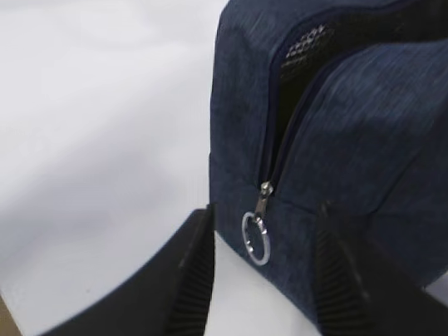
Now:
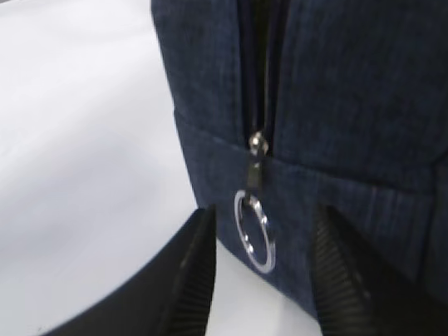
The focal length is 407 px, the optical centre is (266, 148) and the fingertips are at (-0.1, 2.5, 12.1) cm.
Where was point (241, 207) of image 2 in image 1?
[247, 222]
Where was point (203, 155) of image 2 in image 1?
[226, 187]
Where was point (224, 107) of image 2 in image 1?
[248, 163]
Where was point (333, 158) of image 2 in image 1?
[312, 204]
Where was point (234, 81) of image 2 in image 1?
[258, 151]
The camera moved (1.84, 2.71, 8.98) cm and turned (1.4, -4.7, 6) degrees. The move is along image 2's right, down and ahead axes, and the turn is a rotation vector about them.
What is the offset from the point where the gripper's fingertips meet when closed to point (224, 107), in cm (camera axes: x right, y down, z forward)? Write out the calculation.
Match in image 1: (248, 163)
Lens distortion: small
With the camera's turn undone = (248, 163) rotated by (-1.4, 4.7, -6) degrees = (284, 173)
Disparity in y = 173 − 107 = 66 px
Pixels from centre = 173 − 148 = 25 px
Depth = (focal length × move down − pixels from centre × move ahead) ÷ disparity = (407 × 2.71 − 25 × 8.98) ÷ 66 = (1102.97 − 224.5) ÷ 66 = 878.47 ÷ 66 = 13.3 cm
Right of the camera = (x − centre x) × depth ÷ focal length = (224 − 266) × 13.3 ÷ 407 = -1.4 cm
Down from the camera = (y − centre y) × depth ÷ focal length = (107 − 148) × 13.3 ÷ 407 = -1.3 cm
From the fingertips = (right, down, depth) − fingertips = (-1.4, -1.3, 13.3) − (-0.1, 2.5, 12.1) = (-1.3, -3.8, 1.2) cm
Would the fingertips close on that exact spot? no
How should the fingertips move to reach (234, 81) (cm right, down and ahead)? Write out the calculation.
Match in image 1: (258, 151)
Lens distortion: small
With the camera's turn undone = (258, 151) rotated by (-1.4, 4.7, -6) degrees = (292, 160)
Disparity in y = 160 − 81 = 79 px
Pixels from centre = 160 − 148 = 12 px
Depth = (focal length × move down − pixels from centre × move ahead) ÷ disparity = (407 × 2.71 − 12 × 8.98) ÷ 79 = (1102.97 − 107.76) ÷ 79 = 995.21 ÷ 79 = 12.6 cm
Right of the camera = (x − centre x) × depth ÷ focal length = (234 − 266) × 12.6 ÷ 407 = -1.0 cm
Down from the camera = (y − centre y) × depth ÷ focal length = (81 − 148) × 12.6 ÷ 407 = -2.1 cm
From the fingertips = (right, down, depth) − fingertips = (-1.0, -2.1, 12.6) − (-0.1, 2.5, 12.1) = (-0.9, -4.6, 0.5) cm
Would the fingertips close on that exact spot? no
